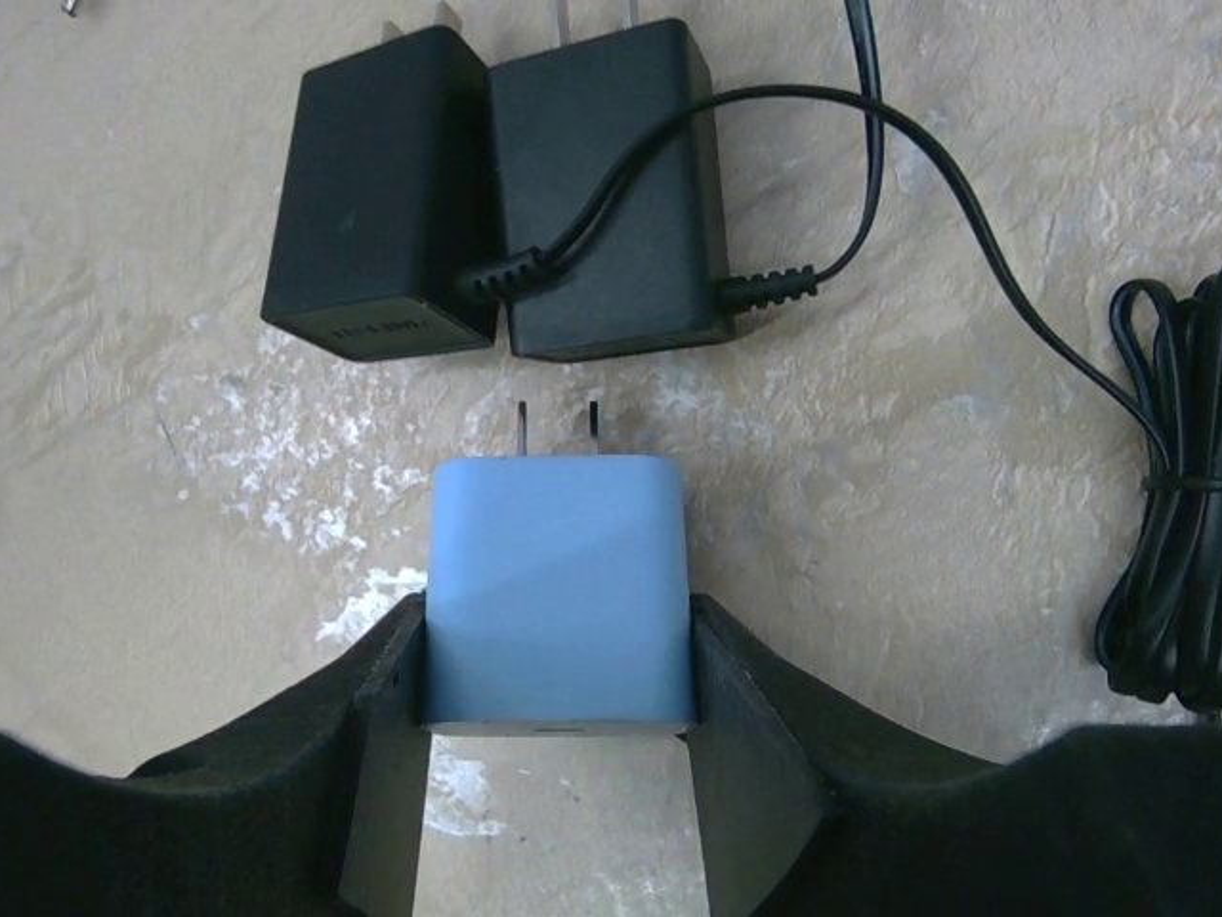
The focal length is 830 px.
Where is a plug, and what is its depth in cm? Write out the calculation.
Pixel: (554, 616)
Edge pixels: (560, 455), (560, 732)
Size in the image = 732 − 455 = 277 px
True size ≈ 4.2 cm
Depth = focal length × true size / size in the image = 830 × 4.2 / 277 = 12.6 cm
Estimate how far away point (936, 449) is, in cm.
14.1
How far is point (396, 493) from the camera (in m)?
0.177
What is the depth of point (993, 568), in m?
0.138
